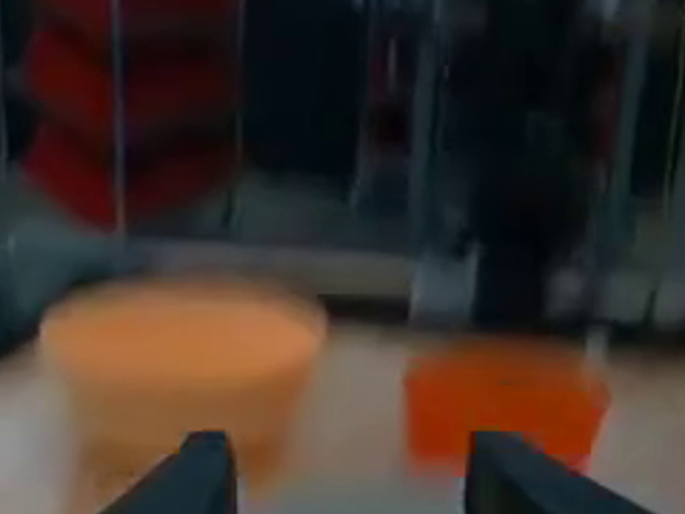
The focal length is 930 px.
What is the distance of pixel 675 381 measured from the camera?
684mm

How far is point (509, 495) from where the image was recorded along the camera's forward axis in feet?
0.301

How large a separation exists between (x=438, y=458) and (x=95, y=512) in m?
0.186

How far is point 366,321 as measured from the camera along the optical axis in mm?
782

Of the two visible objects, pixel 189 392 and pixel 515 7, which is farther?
pixel 515 7

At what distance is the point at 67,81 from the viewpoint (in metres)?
2.893

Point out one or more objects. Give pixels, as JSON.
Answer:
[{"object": "orange bowl", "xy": [186, 372]}]

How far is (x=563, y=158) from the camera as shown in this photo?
2.298ft

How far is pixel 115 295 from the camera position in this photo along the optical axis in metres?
0.627

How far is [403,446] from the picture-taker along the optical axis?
21.96 inches

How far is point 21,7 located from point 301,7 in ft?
3.913

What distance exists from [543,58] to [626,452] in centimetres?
26.8

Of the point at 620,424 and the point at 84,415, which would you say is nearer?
the point at 84,415

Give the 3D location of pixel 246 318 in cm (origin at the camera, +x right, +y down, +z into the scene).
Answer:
(-6.6, 4.2, 62.0)

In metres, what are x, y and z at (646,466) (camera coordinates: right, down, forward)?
(0.177, 0.124, 0.548)

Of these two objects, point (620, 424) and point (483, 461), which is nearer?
point (483, 461)

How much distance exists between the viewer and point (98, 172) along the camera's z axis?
2925 mm

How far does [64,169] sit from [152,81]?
40.9 cm
